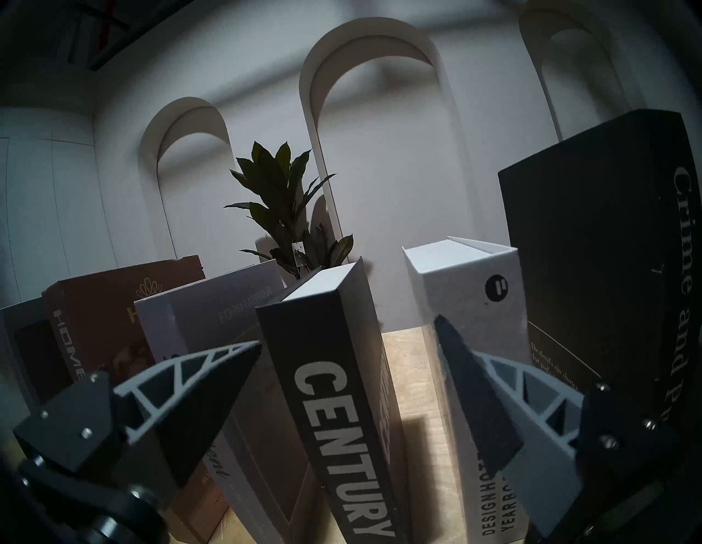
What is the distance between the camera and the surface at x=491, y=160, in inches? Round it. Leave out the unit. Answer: 51
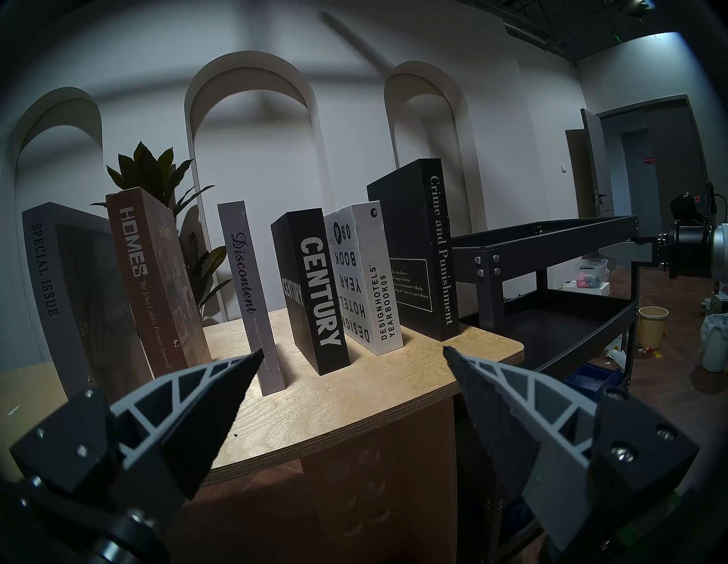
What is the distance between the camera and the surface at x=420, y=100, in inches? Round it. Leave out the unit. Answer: 85
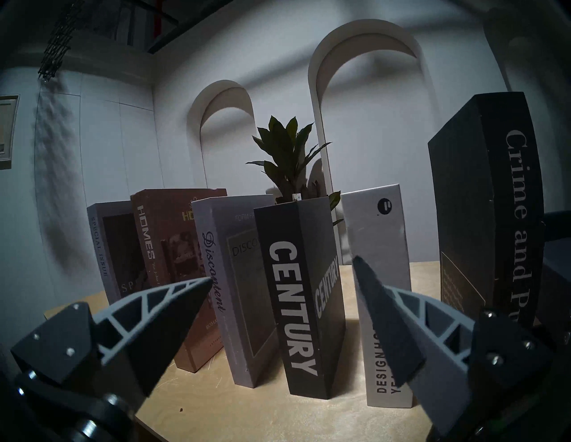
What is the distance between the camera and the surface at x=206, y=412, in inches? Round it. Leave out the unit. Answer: 9
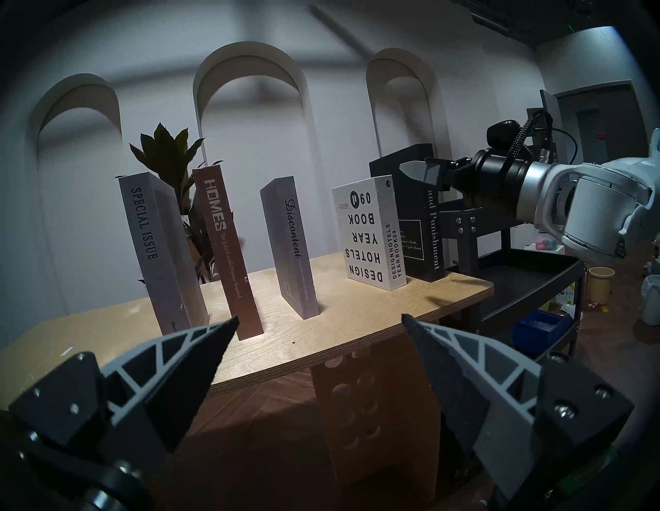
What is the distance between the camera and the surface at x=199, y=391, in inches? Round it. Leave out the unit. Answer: 3
